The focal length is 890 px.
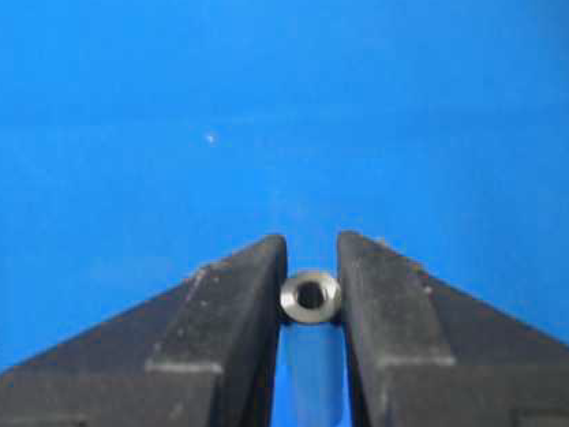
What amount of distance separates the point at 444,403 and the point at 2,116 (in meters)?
0.311

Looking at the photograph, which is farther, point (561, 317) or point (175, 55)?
point (175, 55)

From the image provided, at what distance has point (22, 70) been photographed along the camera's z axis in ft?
1.248

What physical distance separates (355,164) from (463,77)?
71 millimetres

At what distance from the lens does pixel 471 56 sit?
1.265 feet

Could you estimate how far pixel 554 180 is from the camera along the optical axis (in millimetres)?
338

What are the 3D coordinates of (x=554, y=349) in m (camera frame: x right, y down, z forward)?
(0.030, 0.015, 0.097)

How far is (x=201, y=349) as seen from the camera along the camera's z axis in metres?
0.103

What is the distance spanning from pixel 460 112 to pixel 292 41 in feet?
0.270

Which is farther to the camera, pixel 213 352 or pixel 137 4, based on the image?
pixel 137 4

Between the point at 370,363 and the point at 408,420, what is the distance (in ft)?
0.067

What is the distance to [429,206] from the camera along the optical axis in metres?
0.329

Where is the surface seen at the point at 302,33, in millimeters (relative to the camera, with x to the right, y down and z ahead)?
(8, -80, 396)

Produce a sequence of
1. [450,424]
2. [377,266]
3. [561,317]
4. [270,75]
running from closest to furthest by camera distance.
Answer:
[450,424] < [377,266] < [561,317] < [270,75]

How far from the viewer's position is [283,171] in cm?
34.2

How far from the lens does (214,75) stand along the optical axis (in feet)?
1.240

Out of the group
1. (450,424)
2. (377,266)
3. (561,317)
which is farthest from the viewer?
(561,317)

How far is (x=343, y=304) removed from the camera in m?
0.141

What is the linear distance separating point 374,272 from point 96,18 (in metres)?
0.306

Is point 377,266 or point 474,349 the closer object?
point 474,349

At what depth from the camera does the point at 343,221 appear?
32.5 cm

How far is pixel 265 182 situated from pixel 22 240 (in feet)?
0.298

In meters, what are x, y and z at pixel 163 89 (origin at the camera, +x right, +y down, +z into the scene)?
(-0.051, -0.052, 0.373)
